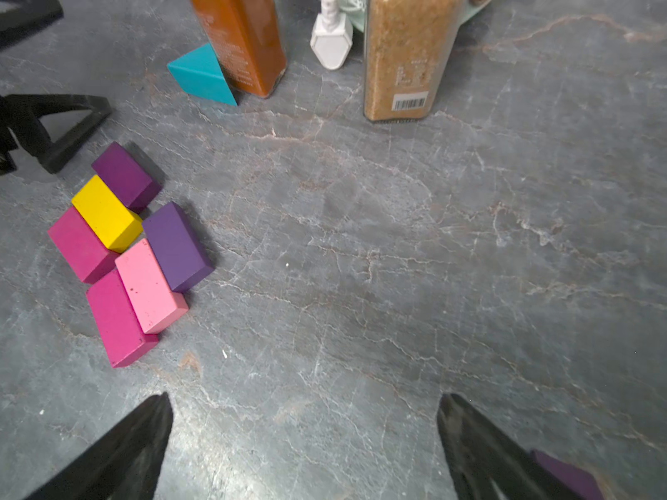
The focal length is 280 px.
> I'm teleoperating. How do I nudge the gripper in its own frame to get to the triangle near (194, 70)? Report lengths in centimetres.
left: 9.1cm, up: 10.7cm, forward: 20.0cm
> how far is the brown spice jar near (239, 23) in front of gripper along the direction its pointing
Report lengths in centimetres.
16.3cm
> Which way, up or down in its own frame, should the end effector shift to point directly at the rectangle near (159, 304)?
down
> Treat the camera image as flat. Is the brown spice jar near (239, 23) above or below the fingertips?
above
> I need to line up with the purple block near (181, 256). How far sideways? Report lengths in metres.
left: 0.091m
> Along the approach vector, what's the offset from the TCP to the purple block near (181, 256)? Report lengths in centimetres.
11.6cm
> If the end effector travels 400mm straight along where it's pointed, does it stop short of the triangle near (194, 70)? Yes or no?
no
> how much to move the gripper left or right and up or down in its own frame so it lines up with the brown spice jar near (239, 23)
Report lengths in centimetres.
left: 4.5cm, up: 12.9cm
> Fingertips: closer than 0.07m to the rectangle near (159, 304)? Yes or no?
no
